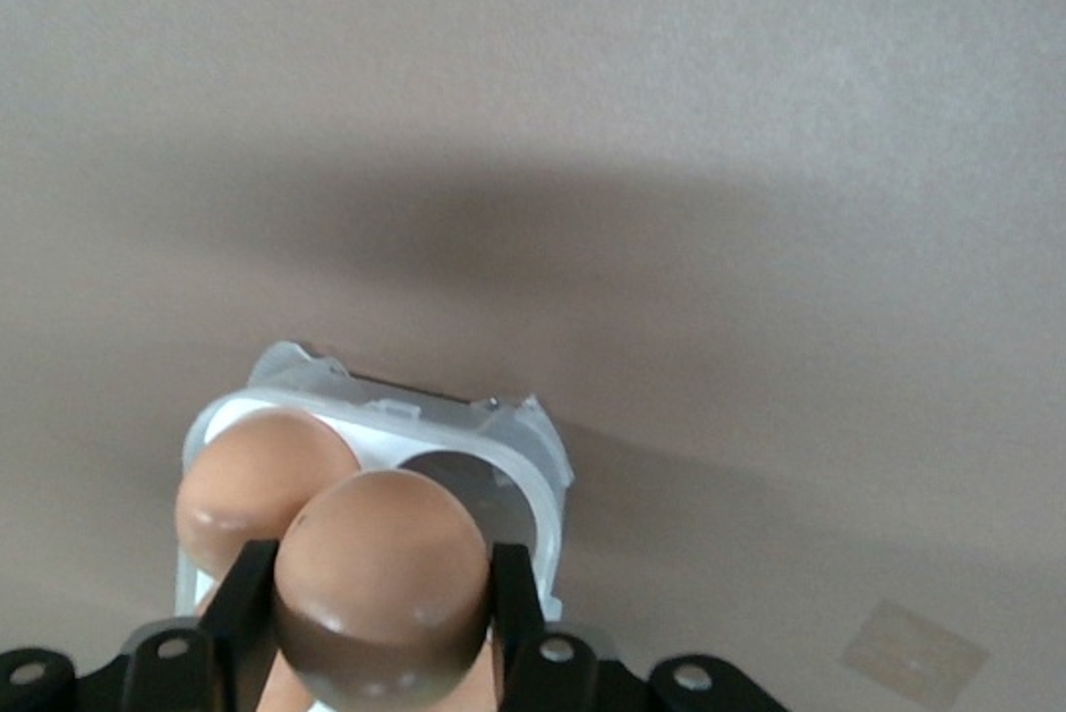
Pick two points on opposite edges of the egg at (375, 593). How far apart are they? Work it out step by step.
Physical span ≈ 3.7 cm
Edges: (276, 593), (485, 593)
Span in pixels = 485 - 276 = 209 px
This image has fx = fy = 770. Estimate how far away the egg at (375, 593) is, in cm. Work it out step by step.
Depth = focal length · physical span / span in pixels = 770 · 3.7 / 209 = 13.6 cm
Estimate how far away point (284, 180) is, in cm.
22.0
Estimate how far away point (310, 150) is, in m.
0.216
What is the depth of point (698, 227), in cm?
19.5
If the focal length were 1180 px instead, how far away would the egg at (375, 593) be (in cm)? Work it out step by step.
Depth = focal length · physical span / span in pixels = 1180 · 3.7 / 209 = 20.9 cm
